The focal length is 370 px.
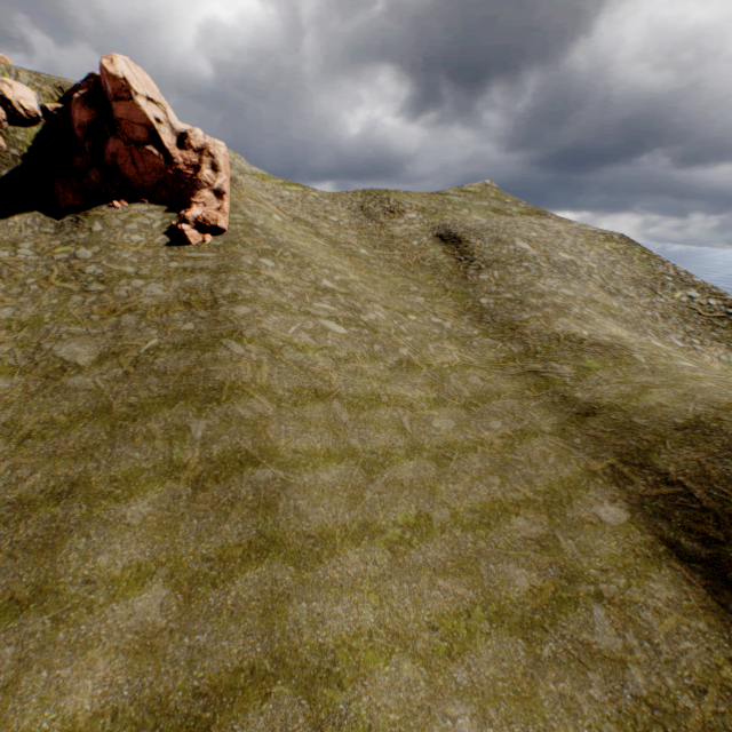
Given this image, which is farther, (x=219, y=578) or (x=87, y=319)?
(x=87, y=319)

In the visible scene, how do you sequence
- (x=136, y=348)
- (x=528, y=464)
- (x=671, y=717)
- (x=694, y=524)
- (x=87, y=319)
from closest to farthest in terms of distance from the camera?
1. (x=671, y=717)
2. (x=694, y=524)
3. (x=528, y=464)
4. (x=136, y=348)
5. (x=87, y=319)

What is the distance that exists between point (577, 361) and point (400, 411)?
11.3 metres

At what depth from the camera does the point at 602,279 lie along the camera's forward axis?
3491cm

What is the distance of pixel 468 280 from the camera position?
3039 cm

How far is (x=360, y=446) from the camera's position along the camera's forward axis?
1488 cm

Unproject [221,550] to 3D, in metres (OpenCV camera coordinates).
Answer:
(-4.36, 5.56, 11.02)

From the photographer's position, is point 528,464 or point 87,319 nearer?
point 528,464

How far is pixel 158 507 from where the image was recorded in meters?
11.7

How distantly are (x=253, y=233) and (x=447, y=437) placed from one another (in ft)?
62.5

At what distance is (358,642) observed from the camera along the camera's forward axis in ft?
31.3

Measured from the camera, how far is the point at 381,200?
46.4m

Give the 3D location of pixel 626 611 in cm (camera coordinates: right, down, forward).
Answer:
(765, 721, 1076)

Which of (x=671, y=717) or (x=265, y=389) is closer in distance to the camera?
(x=671, y=717)

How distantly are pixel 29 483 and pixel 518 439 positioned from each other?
1835cm

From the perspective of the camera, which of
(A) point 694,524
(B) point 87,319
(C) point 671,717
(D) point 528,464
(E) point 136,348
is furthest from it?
(B) point 87,319

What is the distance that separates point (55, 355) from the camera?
52.4ft

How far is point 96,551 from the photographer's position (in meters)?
10.5

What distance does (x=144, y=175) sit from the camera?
24.9 m

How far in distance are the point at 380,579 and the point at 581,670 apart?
19.0 feet

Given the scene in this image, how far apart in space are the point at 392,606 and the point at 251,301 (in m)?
15.3

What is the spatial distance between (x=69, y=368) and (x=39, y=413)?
232 cm

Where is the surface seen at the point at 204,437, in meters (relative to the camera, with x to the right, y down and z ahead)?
(-5.96, 2.63, 13.48)
